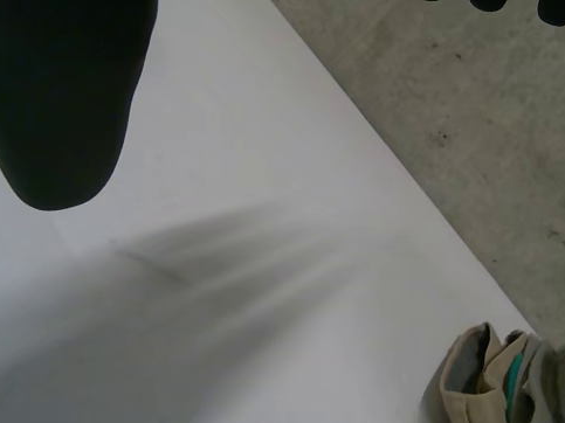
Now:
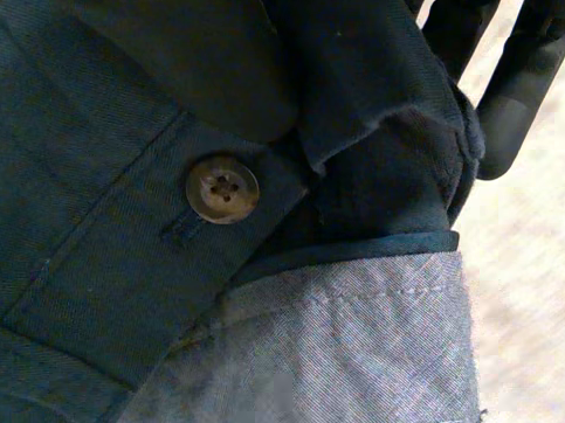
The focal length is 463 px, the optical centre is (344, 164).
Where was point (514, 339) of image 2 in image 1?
out of view
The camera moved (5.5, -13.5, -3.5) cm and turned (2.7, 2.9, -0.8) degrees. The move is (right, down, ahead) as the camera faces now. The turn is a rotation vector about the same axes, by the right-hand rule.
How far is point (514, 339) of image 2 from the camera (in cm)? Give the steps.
Match in image 1: out of view, so can't triangulate
Depth ≈ 65.5 cm
